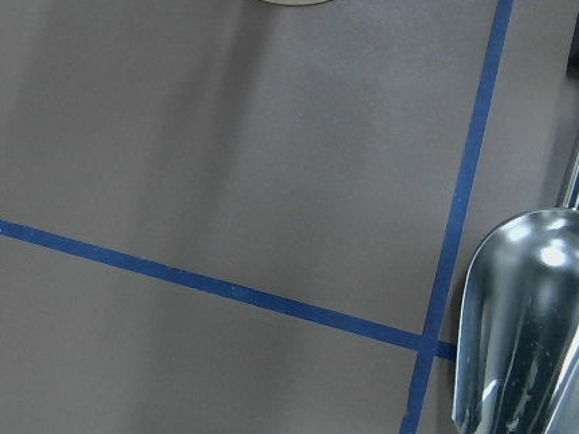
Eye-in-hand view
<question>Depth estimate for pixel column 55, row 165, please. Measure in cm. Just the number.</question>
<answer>41.0</answer>
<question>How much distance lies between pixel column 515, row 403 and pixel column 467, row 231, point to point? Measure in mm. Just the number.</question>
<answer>106</answer>
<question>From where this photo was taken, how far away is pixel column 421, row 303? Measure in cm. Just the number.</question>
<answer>39.8</answer>
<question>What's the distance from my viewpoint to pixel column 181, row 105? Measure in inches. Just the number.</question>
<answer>16.4</answer>
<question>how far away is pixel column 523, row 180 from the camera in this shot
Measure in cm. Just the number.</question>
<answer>41.0</answer>
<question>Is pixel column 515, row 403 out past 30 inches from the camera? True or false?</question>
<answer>false</answer>
